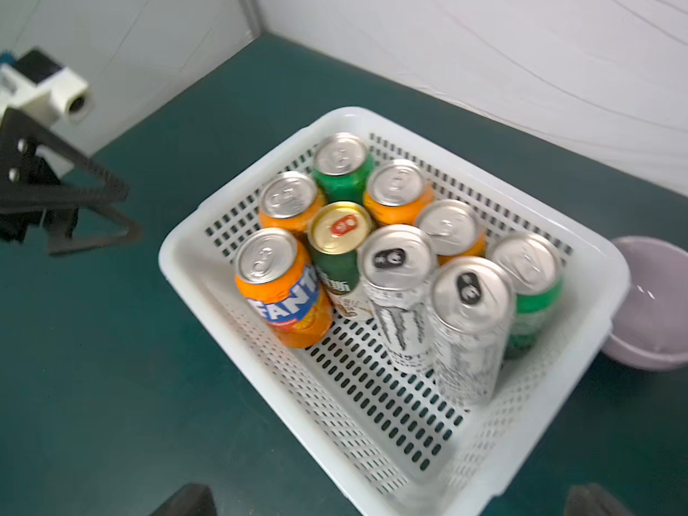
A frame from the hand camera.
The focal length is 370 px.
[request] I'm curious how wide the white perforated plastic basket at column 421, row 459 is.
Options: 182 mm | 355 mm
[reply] 355 mm
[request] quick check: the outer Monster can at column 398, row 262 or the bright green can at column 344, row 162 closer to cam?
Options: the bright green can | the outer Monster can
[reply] the outer Monster can
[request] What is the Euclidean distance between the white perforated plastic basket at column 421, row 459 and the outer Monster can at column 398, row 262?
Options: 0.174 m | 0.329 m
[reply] 0.174 m
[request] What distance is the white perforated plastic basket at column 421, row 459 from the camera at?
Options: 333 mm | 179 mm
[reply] 333 mm
